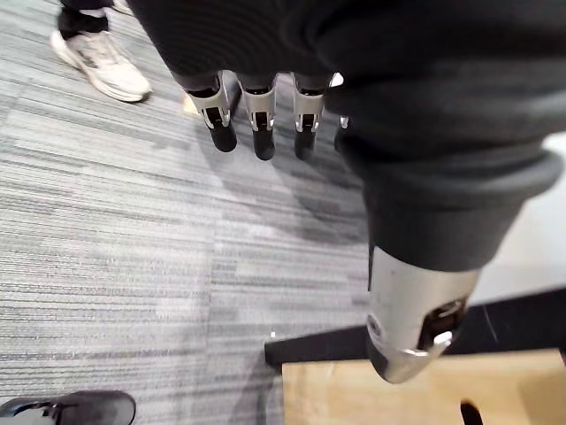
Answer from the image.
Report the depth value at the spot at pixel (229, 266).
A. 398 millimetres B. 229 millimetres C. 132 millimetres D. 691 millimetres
D. 691 millimetres
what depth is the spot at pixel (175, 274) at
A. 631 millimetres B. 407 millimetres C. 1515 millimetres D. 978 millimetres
A. 631 millimetres
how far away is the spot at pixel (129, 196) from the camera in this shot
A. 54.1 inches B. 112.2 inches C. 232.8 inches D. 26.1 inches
D. 26.1 inches
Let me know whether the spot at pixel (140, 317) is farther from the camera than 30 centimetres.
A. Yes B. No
A. Yes
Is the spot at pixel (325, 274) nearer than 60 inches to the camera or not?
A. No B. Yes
B. Yes
